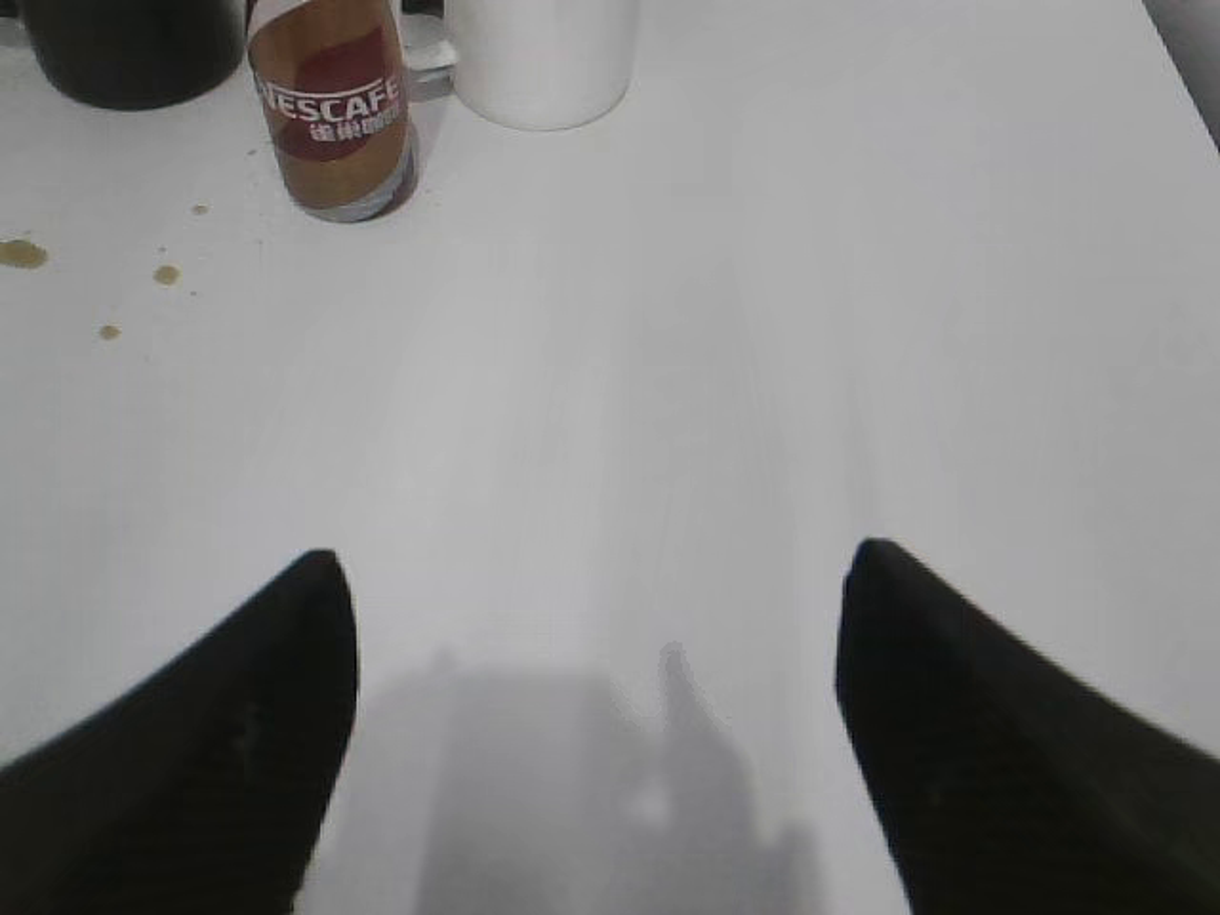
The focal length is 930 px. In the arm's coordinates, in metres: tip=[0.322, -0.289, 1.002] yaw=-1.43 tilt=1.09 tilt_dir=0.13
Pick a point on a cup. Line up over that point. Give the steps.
Cup: at (536, 65)
Where the gripper would land: (585, 894)
Gap right in the picture ≈ -0.021 m
Gap up in the picture ≈ 0.309 m
Picture right, in the arm's axes = (cos(yaw), sin(yaw)) = (cos(-1.43), sin(-1.43)) = (0.140, -0.990)
Picture up, in the arm's axes = (-sin(yaw), cos(yaw)) = (0.990, 0.140)
Move = gap right × picture right + gap up × picture up = -0.021 × (0.140, -0.990) + 0.309 × (0.990, 0.140) = (0.303, 0.064) m
Target = tip + move = (0.322, -0.289) + (0.303, 0.064) = (0.625, -0.225) m
Distance to move = √(0.303² + 0.064²) = 0.310 m
Lined up to begin with (within 0.02 m)? 0.310 ≥ 0.02, so no
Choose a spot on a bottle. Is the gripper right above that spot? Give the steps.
Bottle: at (325, 56)
Where the gripper would land: (585, 894)
Gap right in the picture ≈ -0.092 m
Gap up in the picture ≈ 0.252 m
Picture right, in the arm's axes = (cos(yaw), sin(yaw)) = (cos(-1.43), sin(-1.43)) = (0.140, -0.990)
Picture up, in the arm's axes = (-sin(yaw), cos(yaw)) = (0.990, 0.140)
Move = gap right × picture right + gap up × picture up = -0.092 × (0.140, -0.990) + 0.252 × (0.990, 0.140) = (0.237, 0.126) m
Target = tip + move = (0.322, -0.289) + (0.237, 0.126) = (0.559, -0.163) m
Distance to move = √(0.237² + 0.126²) = 0.268 m
Lined up (within 0.02 m)? 0.268 ≥ 0.02, so no
